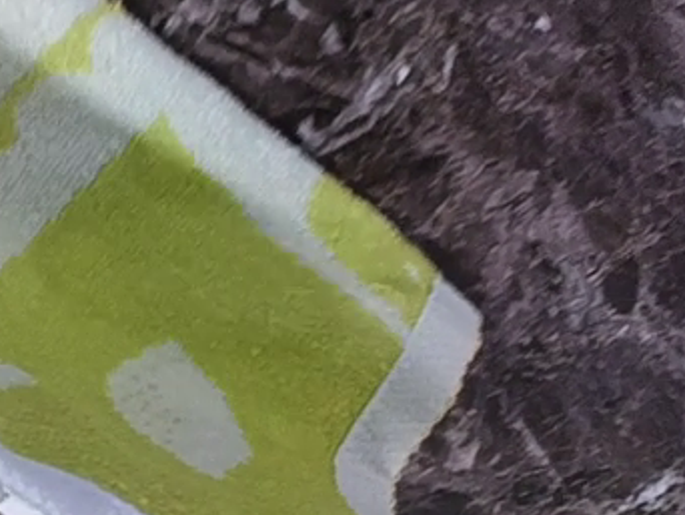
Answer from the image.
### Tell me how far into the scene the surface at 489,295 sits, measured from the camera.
about 17.9 cm

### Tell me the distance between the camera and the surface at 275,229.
about 15.5 cm

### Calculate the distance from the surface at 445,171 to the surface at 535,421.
about 7.8 cm

